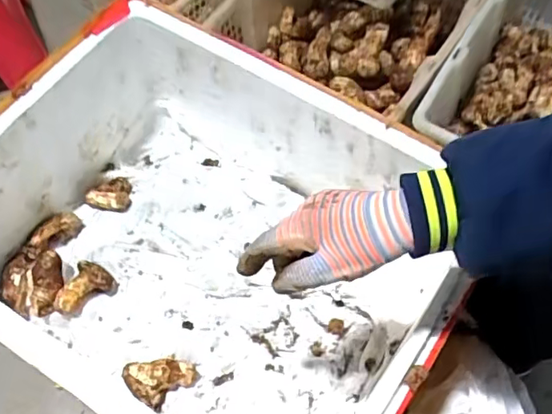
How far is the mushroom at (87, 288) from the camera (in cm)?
77.1
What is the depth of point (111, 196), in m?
0.811
